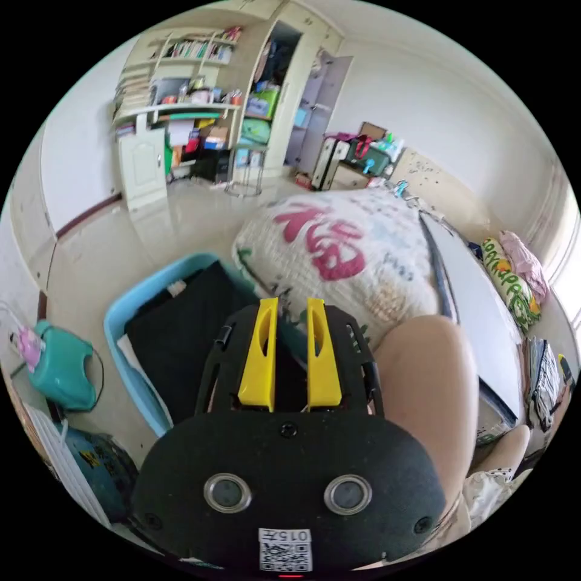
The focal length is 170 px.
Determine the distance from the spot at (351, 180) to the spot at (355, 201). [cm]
Looks like 234.7 cm.

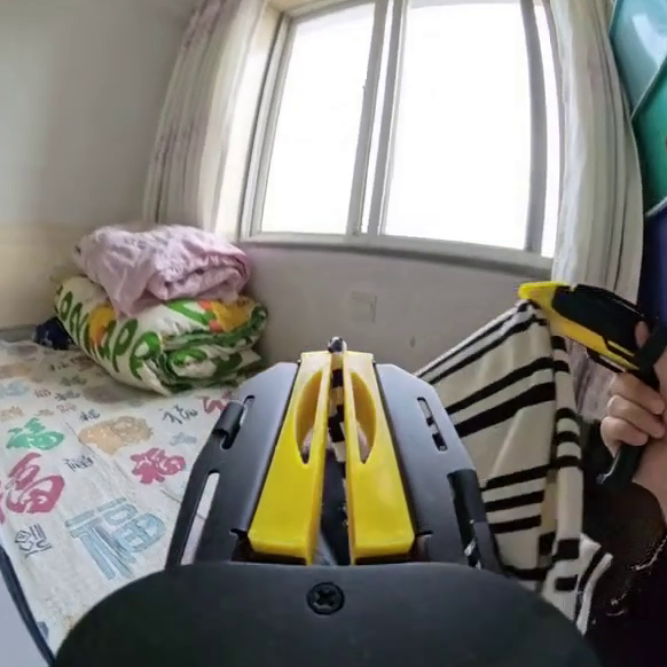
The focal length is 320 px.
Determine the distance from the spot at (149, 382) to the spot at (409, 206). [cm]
Looks like 184.5 cm.

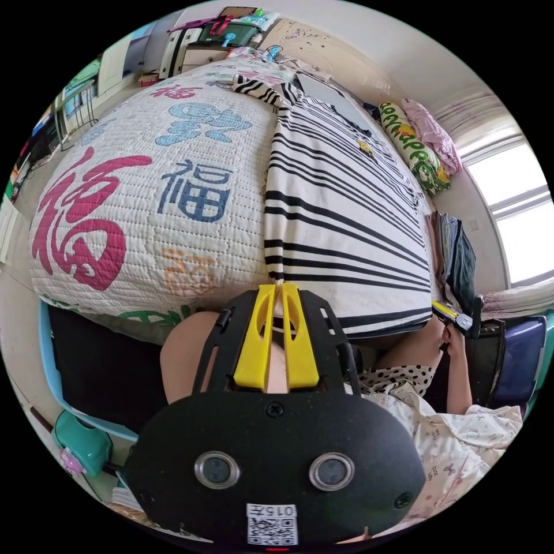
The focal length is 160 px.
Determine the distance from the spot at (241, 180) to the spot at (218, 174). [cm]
Looks like 4.8 cm.

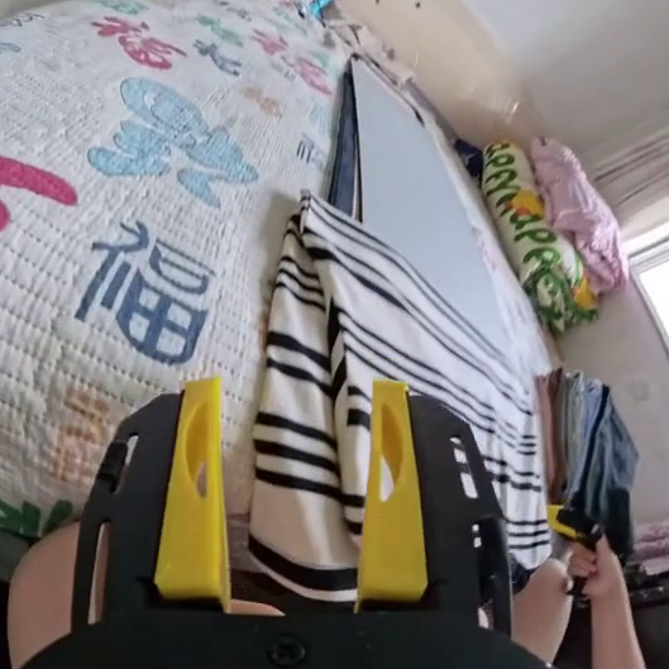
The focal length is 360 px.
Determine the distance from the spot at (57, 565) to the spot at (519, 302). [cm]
Looks like 216.2 cm.

